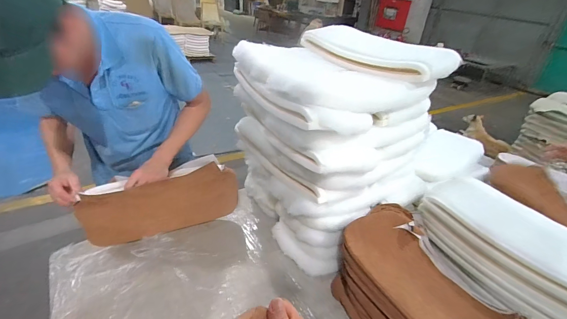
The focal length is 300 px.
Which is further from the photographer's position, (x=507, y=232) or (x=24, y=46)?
(x=507, y=232)

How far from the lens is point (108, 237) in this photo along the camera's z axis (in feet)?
2.971

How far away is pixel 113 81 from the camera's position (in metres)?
0.817

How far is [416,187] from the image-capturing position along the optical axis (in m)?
0.976

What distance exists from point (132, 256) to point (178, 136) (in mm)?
380

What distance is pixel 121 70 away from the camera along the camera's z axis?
0.812 metres

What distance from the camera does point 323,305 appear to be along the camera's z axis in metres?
0.827

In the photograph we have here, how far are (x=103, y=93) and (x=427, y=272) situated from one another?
39.46 inches

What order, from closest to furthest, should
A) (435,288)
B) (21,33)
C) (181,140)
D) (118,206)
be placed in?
(21,33), (435,288), (118,206), (181,140)

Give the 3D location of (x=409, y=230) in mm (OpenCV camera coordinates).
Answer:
(349, 196, 835)

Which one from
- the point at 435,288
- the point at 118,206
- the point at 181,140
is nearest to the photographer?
the point at 435,288

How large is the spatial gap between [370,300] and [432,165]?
87.6 centimetres

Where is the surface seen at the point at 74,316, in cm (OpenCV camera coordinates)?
(-49.4, 37.0, 71.4)

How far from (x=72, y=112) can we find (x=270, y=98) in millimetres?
635

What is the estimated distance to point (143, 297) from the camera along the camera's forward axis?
0.790 m

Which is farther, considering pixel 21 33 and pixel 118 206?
pixel 118 206

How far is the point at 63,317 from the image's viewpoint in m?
0.705

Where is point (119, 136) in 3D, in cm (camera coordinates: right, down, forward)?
(-49.6, -7.0, 91.3)

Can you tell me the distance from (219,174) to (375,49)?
60.7 cm

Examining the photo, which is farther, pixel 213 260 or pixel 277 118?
pixel 213 260

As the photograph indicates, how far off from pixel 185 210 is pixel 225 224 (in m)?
0.144

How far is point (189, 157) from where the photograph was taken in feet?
3.569

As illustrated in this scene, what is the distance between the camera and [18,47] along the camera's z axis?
1.935 feet
